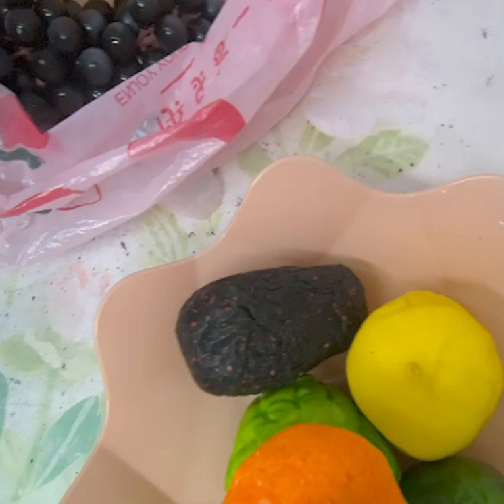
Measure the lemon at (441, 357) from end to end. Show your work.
Actual span: about 5.6 cm
Edge pixels: (375, 424), (478, 321)
Apparent span = sqrt((478 - 375)^2 + (424 - 321)^2) = 146 px
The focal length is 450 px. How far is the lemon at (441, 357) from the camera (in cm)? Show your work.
Depth = focal length * actual span / apparent span = 450 * 5.6 / 146 = 17.3 cm
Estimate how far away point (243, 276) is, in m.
0.187
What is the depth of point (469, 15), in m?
0.283
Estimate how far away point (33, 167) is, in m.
0.231
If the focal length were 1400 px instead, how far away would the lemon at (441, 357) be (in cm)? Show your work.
Depth = focal length * actual span / apparent span = 1400 * 5.6 / 146 = 53.7 cm
